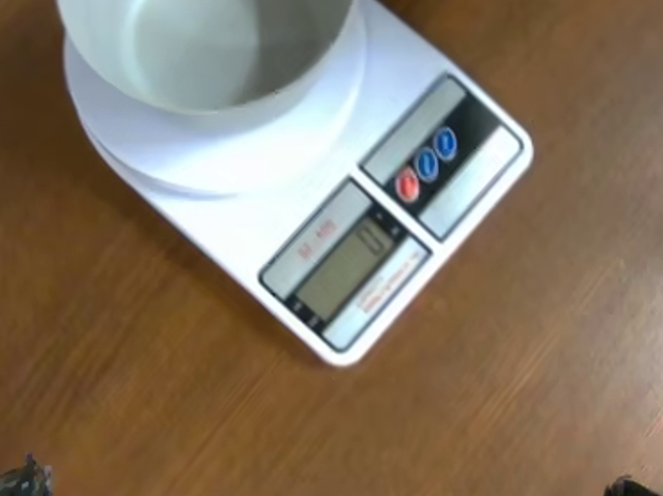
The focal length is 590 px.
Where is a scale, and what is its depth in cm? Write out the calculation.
Pixel: (329, 200)
Endpoints: (183, 234), (385, 9)
Apparent size = √((385 - 183)² + (234 - 9)²) = 302 px
Real size ≈ 15.3 cm
Distance = focal length × real size / apparent size = 590 × 15.3 / 302 = 29.9 cm
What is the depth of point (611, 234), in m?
0.303
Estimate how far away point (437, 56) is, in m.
0.293
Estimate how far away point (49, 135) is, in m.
0.309
